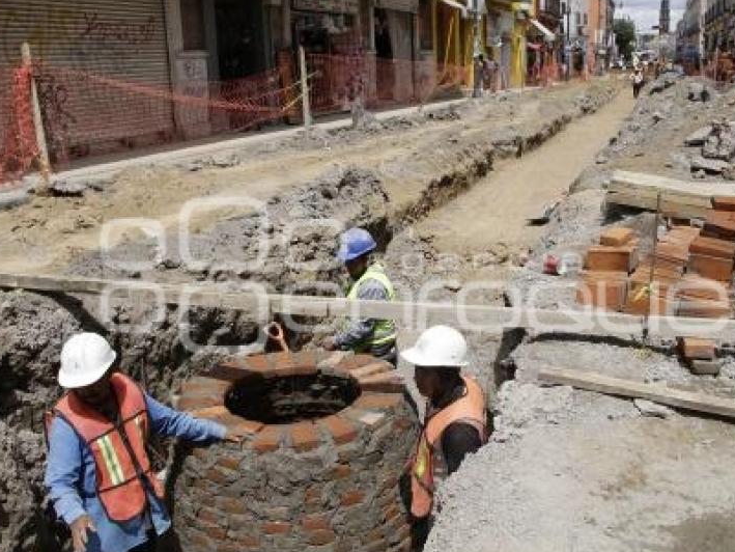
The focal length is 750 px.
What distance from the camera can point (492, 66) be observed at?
33.6 meters

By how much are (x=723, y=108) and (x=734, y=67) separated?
20090 mm

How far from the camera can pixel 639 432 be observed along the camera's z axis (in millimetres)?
3888

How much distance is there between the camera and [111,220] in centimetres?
821

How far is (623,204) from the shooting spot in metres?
7.56

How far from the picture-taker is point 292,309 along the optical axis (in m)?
4.95

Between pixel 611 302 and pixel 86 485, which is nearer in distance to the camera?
pixel 86 485

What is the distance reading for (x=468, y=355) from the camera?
7169 mm

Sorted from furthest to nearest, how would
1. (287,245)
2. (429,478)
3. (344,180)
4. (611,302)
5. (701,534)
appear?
(344,180), (287,245), (611,302), (429,478), (701,534)

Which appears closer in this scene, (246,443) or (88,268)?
(246,443)

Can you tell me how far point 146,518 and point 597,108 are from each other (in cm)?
2960

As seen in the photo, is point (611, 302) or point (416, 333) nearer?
point (611, 302)

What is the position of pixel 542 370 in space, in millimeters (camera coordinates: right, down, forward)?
(1042, 564, 4426)

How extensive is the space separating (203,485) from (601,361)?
2.51 metres

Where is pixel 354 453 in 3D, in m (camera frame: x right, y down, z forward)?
(-0.07, 0.93, 3.94)

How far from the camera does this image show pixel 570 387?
4.34 m

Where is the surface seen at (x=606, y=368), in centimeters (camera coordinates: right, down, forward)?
(148, 57, 458)

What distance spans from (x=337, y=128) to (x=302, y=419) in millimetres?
12315

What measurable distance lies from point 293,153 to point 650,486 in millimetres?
10806

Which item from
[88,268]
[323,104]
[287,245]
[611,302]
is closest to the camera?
[611,302]

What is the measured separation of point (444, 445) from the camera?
11.5ft

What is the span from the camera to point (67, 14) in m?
12.5

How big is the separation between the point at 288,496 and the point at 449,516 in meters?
0.97
